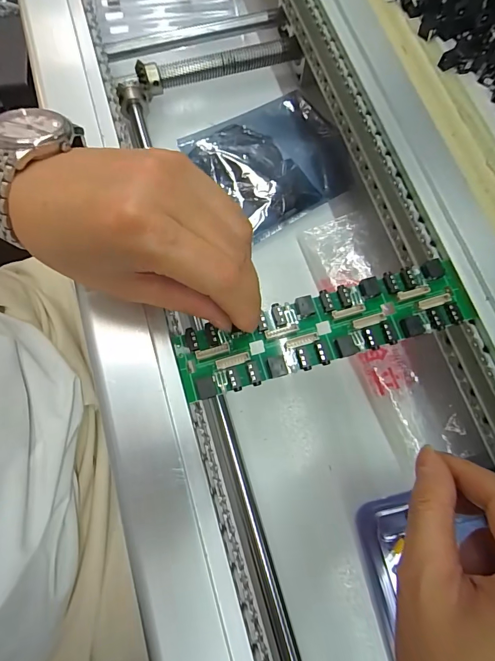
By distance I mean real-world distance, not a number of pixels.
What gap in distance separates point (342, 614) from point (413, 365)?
0.216 metres

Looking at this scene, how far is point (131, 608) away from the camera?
331mm

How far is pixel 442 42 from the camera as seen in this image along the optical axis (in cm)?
28.0

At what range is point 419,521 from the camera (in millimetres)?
165

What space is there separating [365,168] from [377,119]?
1.44 inches

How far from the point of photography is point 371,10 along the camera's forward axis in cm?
28.8

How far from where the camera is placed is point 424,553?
0.507 ft

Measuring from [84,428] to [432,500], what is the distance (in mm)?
298

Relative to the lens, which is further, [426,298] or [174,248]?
[426,298]

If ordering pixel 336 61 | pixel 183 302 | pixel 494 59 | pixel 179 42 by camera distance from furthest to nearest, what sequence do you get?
pixel 179 42 > pixel 336 61 > pixel 494 59 > pixel 183 302

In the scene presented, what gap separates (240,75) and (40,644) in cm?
58.3

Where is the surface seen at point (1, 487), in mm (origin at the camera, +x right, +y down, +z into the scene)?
(-182, 116, 271)

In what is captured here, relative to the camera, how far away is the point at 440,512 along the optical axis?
0.545 ft

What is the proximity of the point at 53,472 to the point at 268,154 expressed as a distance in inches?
14.16

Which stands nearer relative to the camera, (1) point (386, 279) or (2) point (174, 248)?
(2) point (174, 248)

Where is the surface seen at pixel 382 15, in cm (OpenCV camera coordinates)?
(10.6, -24.7, 28.8)

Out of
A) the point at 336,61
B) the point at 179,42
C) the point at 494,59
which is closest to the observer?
the point at 494,59

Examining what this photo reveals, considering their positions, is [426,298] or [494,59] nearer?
[426,298]

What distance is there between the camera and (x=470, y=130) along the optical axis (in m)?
0.259

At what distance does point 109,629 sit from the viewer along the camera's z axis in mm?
327

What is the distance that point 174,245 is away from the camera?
15.2 cm

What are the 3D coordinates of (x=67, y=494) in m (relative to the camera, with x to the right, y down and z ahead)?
(-0.152, 0.138, 0.309)

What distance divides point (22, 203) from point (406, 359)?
29.1cm
